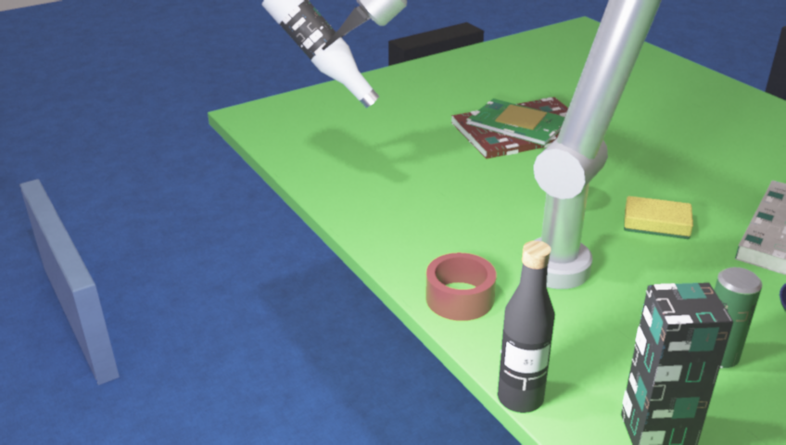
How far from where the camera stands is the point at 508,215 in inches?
55.43

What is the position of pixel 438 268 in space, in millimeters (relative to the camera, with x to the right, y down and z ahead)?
(67, 67, 1219)

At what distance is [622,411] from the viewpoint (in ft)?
3.355

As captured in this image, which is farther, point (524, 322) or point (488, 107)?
point (488, 107)

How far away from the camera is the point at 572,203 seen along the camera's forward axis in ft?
3.857

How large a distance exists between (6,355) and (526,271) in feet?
6.297

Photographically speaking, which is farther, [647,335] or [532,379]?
[532,379]

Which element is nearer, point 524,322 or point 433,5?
point 524,322

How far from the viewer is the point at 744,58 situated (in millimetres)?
4112

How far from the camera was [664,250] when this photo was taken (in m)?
1.321

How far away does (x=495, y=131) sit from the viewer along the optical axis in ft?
5.337

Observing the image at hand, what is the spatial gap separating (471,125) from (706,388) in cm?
84.4

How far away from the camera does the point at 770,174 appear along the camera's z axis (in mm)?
1516

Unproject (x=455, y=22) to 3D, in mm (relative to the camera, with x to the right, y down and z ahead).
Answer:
(343, -1095, 4551)

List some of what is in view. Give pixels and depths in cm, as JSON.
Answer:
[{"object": "bottle", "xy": [527, 335], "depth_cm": 96.4}, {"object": "book", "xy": [534, 135], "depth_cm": 159.2}]

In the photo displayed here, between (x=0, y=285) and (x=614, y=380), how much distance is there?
2.178 meters

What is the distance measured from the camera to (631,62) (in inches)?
41.00

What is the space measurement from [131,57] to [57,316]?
203.1 cm
